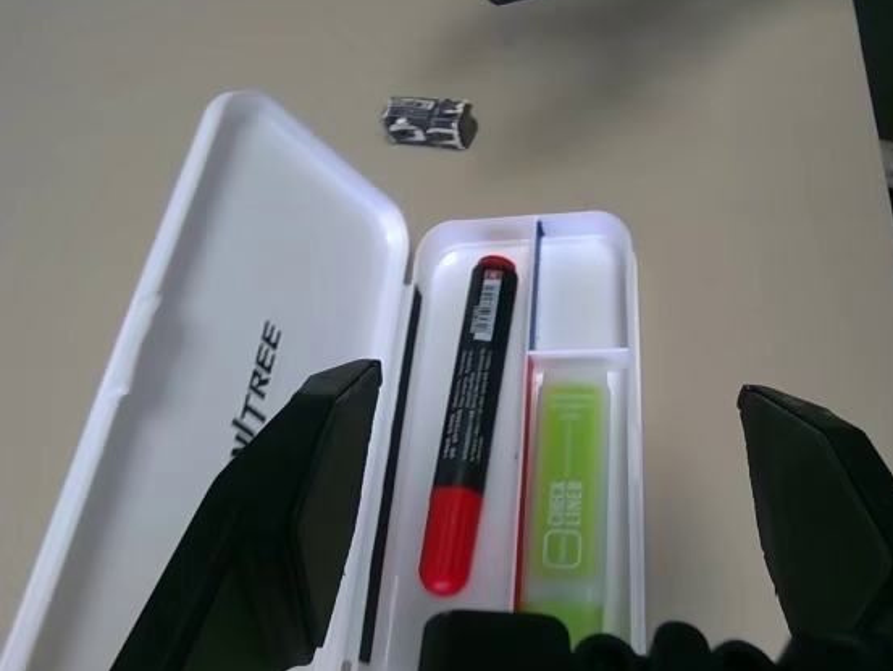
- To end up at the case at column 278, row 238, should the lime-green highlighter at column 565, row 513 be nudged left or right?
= left
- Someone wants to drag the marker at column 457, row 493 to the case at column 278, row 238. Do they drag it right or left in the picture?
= left
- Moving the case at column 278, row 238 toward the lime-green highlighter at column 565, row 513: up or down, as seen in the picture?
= down
